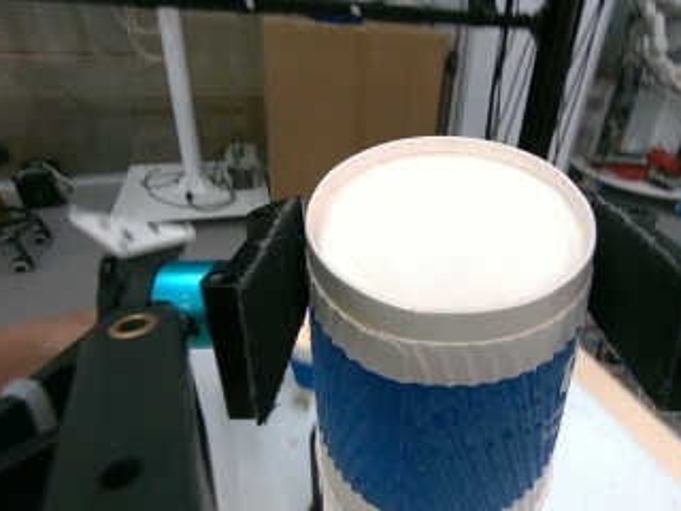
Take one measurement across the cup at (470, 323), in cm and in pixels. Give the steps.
True span ≈ 5.2 cm
Edges: (313, 323), (577, 323)
Apparent span = 577 − 313 = 264 px
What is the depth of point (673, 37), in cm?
274.2
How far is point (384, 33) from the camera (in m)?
1.838
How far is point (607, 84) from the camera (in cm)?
304.7
